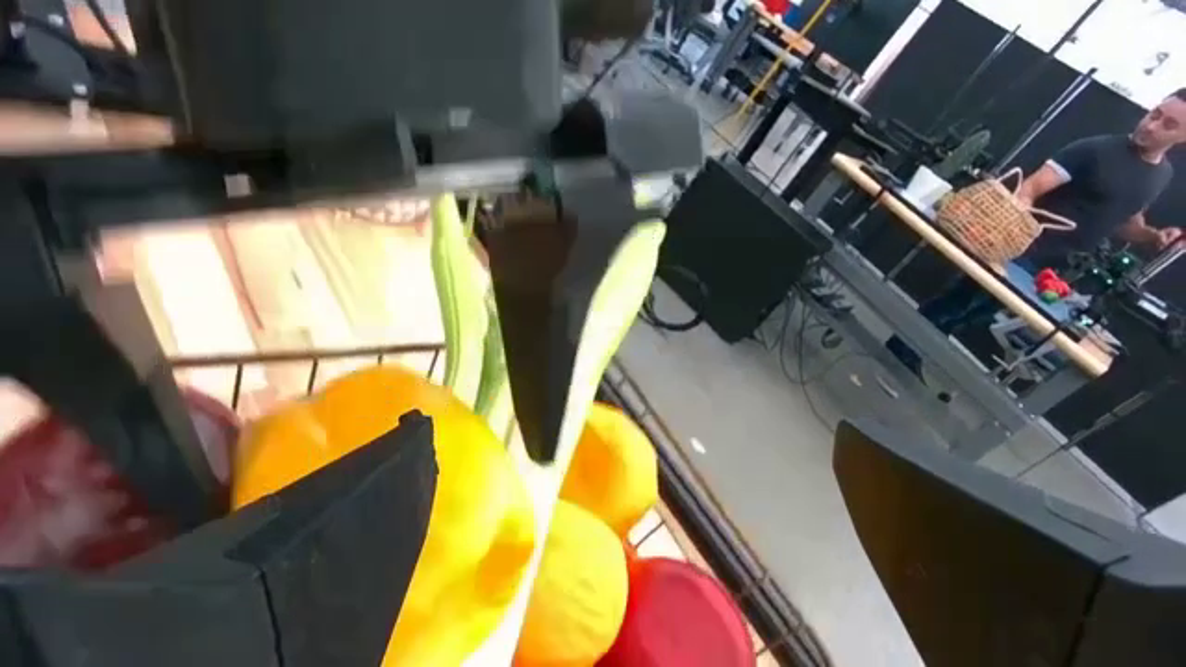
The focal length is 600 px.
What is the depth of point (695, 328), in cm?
256.2
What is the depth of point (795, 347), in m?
2.839
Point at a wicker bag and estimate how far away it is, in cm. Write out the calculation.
Pixel: (994, 225)
Opposite edges: (984, 180), (1021, 252)
Apparent span = √((1021 - 984)² + (252 - 180)²) = 81 px
Actual span ≈ 30.2 cm
Distance from the camera = focal length · actual span / apparent span = 600 · 30.2 / 81 = 223.7 cm
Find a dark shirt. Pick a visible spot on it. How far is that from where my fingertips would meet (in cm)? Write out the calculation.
Where the fingertips would meet: at (647, 439), depth ≈ 10.9 cm
Dark shirt: at (1114, 186), depth ≈ 215.2 cm
Ahead = object depth - fingertip depth = 215.2 - 10.9 = 204.3 cm
Right of the fingertips ≈ 189.5 cm
Down from the fingertips ≈ -56.6 cm
Total distance = √(ahead² + right² + down²) = √(204.3² + 189.5² + (-56.6)²) = 284.3 cm
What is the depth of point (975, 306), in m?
2.368
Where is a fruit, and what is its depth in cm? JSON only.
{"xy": [479, 543], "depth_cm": 14.9}
